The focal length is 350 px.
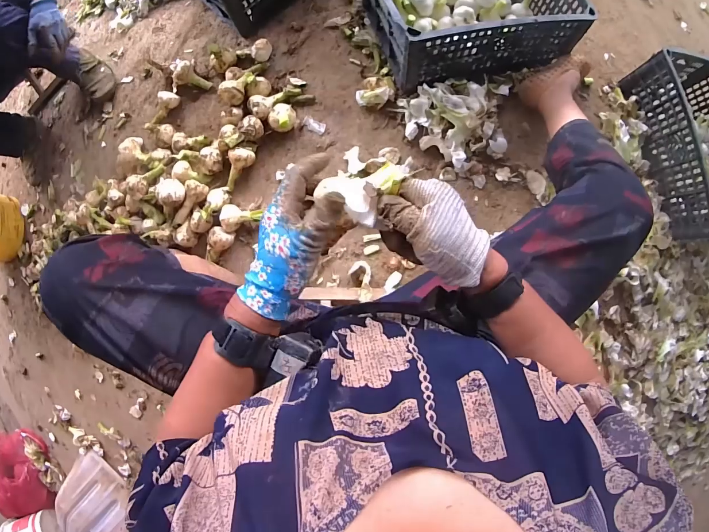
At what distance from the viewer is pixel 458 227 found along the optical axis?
0.944ft

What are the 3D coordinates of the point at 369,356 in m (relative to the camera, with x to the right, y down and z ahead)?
(0.014, 0.077, 0.296)

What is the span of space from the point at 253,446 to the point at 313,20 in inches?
33.37

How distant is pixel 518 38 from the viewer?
53.6 centimetres

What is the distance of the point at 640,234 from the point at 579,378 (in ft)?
0.744

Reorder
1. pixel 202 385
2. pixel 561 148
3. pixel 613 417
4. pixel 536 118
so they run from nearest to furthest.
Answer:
1. pixel 613 417
2. pixel 202 385
3. pixel 561 148
4. pixel 536 118

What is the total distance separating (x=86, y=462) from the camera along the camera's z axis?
28.93 inches

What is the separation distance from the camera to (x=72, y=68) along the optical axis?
558mm

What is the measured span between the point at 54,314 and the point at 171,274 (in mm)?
149

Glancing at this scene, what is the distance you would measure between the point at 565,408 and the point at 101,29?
1.364 m

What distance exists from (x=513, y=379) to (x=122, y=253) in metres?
0.404

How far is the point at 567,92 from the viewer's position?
57.5 cm

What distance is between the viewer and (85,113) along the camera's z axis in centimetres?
72.3

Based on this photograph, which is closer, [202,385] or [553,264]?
[202,385]

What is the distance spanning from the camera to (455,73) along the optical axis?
64.1 centimetres

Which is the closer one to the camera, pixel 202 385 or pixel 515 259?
pixel 202 385

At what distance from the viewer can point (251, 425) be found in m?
0.225

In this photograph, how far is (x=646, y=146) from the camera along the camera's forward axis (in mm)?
598

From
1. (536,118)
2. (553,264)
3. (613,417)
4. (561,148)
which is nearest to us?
(613,417)

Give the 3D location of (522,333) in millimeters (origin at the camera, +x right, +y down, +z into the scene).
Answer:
(163, 67, 311)

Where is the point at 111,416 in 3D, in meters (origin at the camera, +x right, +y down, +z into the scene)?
(-0.676, 0.445, 0.761)

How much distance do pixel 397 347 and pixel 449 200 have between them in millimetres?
134
